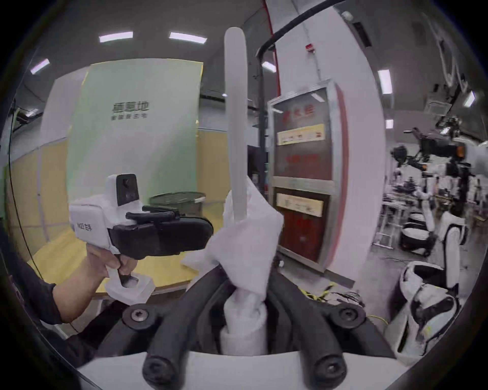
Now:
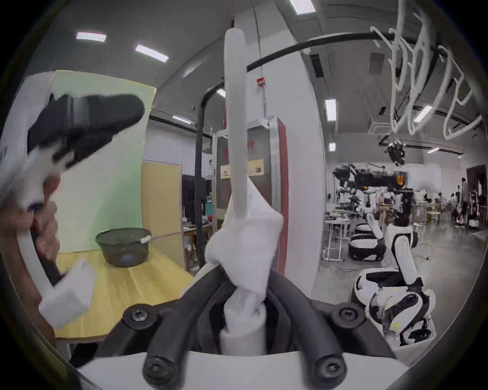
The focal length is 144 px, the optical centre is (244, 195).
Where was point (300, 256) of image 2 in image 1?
[356, 233]
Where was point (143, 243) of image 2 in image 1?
[197, 203]
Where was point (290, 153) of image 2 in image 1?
[350, 119]
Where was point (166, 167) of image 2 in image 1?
[222, 135]
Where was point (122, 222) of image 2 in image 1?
[177, 186]
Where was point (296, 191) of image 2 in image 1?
[357, 160]
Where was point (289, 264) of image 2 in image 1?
[343, 241]
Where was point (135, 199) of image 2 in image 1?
[190, 165]
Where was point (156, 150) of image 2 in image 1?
[209, 126]
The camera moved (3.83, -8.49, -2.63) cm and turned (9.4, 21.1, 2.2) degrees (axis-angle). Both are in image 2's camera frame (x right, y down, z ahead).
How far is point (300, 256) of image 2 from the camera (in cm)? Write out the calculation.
Match in image 1: (356, 233)
Lens distortion: too large to triangulate
Depth ≈ 108.8 cm
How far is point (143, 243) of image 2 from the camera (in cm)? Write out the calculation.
Match in image 1: (197, 203)
Lens distortion: too large to triangulate
Depth ≈ 60.4 cm
